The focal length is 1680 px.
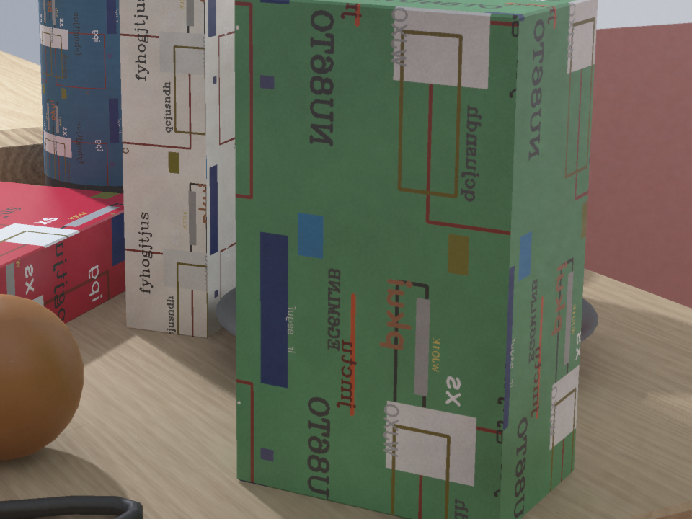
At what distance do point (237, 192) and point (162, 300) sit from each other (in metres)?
0.19

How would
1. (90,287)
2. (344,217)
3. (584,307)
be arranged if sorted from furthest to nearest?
(90,287), (584,307), (344,217)

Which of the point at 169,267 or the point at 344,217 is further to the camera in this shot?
the point at 169,267

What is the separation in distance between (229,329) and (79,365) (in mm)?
102

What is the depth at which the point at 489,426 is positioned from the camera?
0.51m

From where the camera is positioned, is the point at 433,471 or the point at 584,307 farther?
the point at 584,307

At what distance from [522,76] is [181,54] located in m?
0.23

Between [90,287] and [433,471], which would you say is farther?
[90,287]

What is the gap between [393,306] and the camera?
520 millimetres

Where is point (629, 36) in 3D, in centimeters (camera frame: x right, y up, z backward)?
(107.5, 84.5, -637.0)

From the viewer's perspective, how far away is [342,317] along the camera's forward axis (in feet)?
1.74

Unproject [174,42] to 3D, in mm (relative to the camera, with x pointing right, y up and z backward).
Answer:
(-70, 88, -685)

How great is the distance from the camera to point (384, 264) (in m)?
0.52

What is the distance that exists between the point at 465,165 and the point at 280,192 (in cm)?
6.6

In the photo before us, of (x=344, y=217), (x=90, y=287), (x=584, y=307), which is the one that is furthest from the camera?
(x=90, y=287)

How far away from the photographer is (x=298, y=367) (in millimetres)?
542

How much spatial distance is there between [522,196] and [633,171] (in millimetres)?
3545

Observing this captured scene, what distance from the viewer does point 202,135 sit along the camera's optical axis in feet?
2.27

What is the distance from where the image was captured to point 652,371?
68.0 cm

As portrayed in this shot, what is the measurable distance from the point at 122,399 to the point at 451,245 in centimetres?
18.7

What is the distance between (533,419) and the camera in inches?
21.01

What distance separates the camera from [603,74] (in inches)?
214.28

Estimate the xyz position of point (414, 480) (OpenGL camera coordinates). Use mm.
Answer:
(21, -70, -531)
